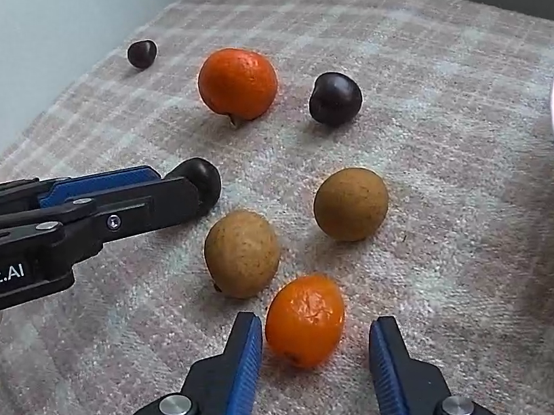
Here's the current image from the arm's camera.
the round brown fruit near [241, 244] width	2.6 cm
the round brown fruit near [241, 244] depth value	13.7 cm
